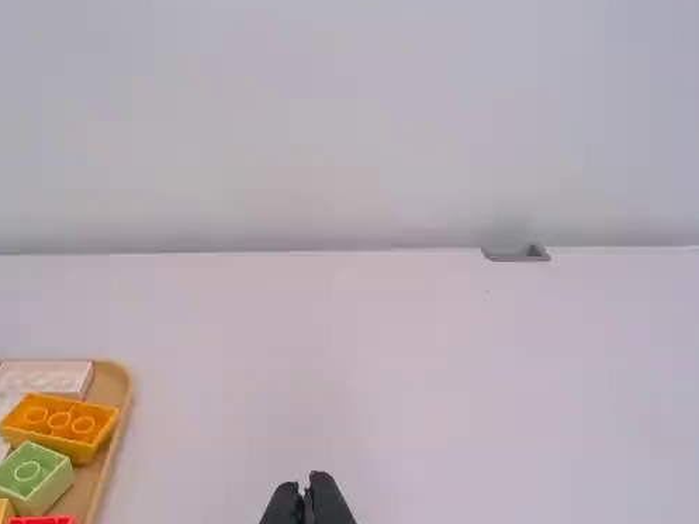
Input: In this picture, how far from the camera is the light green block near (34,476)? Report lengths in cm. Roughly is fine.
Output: 30cm
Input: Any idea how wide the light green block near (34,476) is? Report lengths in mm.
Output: 36mm
